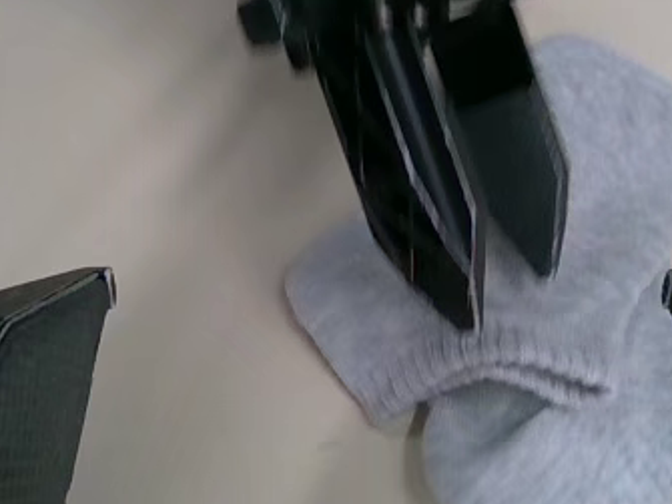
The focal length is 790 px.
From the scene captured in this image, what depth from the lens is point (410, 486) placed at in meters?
0.19

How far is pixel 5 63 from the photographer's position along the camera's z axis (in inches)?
9.98

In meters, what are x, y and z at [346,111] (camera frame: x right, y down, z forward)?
(0.002, -0.030, 0.165)

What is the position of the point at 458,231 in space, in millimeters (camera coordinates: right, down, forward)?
(25, -4, 161)

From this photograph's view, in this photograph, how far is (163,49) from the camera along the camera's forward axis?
0.26 meters

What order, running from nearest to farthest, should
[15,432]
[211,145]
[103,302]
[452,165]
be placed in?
1. [15,432]
2. [103,302]
3. [452,165]
4. [211,145]

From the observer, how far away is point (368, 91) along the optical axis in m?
0.16

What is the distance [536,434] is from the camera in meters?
0.19

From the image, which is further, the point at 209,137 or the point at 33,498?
the point at 209,137

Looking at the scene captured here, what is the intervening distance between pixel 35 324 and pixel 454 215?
0.10 metres

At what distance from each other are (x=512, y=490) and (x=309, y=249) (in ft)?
0.27

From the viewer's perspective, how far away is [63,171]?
0.23 meters

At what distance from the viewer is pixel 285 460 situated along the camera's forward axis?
18.8 cm

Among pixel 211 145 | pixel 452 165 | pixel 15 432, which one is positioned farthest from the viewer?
pixel 211 145

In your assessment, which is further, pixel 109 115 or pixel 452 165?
pixel 109 115

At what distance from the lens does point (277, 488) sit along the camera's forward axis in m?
0.18

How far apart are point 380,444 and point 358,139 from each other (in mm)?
75

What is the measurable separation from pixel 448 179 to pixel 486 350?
0.06 m

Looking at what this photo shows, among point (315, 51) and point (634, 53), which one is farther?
point (634, 53)

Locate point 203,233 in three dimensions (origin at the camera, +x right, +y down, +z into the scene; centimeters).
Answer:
(-3.7, -0.5, 22.2)

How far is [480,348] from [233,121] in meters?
0.11

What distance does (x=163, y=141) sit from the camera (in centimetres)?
24.0

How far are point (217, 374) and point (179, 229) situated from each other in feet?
0.15
